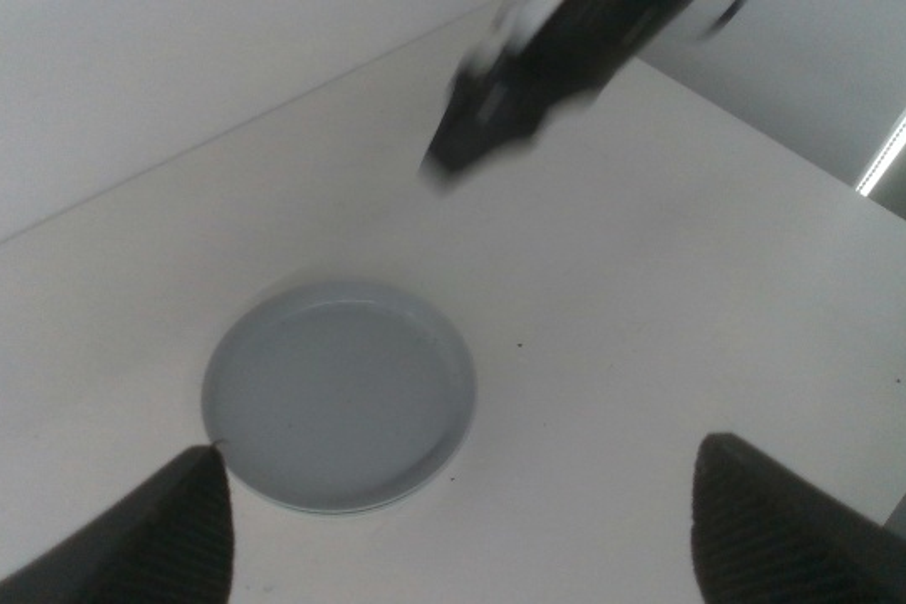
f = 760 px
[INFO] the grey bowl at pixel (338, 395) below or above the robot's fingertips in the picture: above
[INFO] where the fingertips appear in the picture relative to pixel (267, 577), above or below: above
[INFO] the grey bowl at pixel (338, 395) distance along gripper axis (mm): 383
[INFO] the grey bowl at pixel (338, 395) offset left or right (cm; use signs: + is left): 7.4
